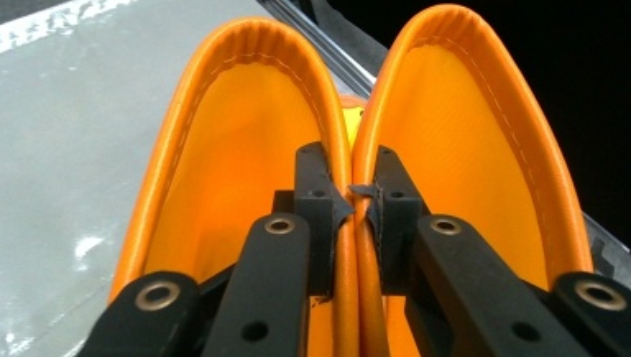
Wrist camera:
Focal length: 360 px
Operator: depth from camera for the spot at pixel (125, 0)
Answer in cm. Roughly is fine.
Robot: Somewhere near 36 cm.
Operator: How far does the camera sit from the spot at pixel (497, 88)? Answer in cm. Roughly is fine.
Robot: About 17 cm.
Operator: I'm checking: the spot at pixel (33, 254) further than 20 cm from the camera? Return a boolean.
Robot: True
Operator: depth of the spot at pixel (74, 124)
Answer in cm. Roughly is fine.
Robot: 31 cm from the camera.
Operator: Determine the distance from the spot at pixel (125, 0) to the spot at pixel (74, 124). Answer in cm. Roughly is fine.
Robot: 15 cm
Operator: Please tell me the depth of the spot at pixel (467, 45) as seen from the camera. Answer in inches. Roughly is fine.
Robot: The spot at pixel (467, 45) sits about 7 in away.
